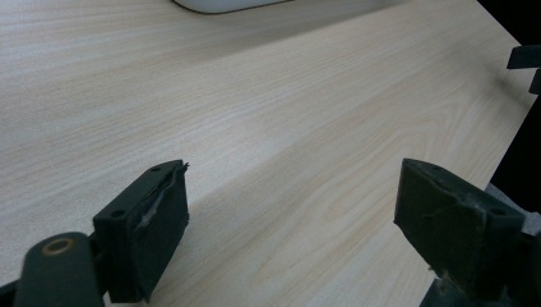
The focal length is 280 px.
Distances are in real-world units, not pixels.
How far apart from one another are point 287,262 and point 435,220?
72mm

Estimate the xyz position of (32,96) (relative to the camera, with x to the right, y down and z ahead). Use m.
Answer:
(-0.100, -0.024, 0.115)

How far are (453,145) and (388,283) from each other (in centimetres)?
14.6

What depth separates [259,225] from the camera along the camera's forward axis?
131mm

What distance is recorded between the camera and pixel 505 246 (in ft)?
0.200

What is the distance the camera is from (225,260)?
11.8cm

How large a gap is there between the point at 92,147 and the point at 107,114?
0.018 metres

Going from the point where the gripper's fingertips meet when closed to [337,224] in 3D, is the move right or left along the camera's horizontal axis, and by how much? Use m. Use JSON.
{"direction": "right", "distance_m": 0.026}

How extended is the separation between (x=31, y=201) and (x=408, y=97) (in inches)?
10.00

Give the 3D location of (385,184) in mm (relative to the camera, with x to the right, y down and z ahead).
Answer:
(74, 20, 177)

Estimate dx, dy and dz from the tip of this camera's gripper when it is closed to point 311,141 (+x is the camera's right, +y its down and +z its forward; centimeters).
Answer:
(1.5, -1.5, 5.4)

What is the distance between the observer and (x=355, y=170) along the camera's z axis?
172mm

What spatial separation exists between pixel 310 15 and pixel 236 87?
0.115m

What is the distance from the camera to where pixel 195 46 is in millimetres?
164

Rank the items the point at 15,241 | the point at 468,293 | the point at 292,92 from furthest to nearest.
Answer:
the point at 292,92
the point at 15,241
the point at 468,293

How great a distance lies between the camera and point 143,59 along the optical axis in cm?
14.6

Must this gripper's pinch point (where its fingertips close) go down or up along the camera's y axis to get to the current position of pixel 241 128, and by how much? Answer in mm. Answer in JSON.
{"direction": "up", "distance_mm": 21}

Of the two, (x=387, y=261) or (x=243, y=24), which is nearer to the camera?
(x=387, y=261)

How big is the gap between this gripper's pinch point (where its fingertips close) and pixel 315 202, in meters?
0.043

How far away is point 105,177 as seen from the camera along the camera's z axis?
0.113 m

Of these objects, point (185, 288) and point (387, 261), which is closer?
point (185, 288)

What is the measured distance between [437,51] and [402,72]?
8.9cm

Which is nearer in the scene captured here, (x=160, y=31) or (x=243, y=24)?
(x=160, y=31)

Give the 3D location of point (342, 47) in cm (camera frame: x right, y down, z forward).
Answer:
(5.9, -8.7, 22.8)

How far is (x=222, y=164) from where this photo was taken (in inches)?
5.40

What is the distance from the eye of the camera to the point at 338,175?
164 mm

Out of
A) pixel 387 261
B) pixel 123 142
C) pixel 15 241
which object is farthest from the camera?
pixel 387 261
